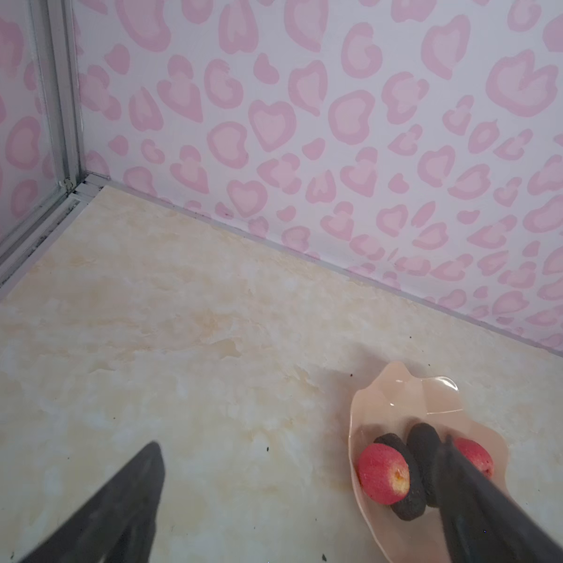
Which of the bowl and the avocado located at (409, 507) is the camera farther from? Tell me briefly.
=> It's the bowl.
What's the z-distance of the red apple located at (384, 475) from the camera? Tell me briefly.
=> It's 0.323 m away.
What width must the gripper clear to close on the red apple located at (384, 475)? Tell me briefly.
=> 0.052 m
